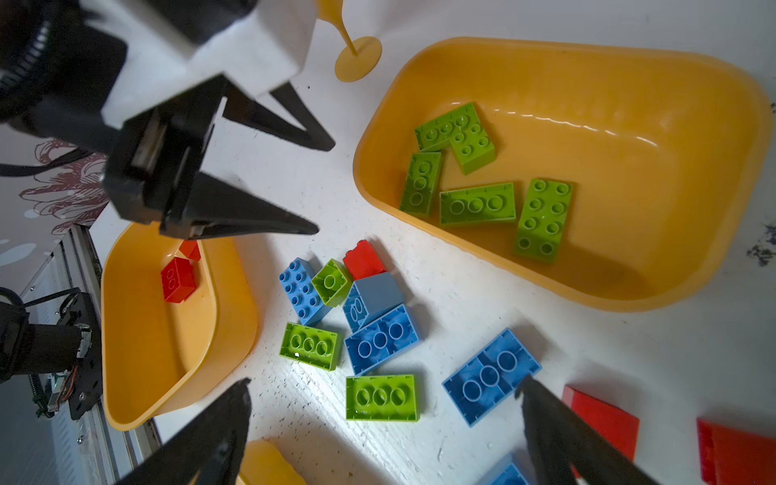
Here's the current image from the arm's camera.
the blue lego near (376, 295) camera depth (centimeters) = 24
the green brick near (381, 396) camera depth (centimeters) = 23
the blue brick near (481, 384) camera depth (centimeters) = 20
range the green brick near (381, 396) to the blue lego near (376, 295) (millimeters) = 80
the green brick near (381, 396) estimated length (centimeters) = 6
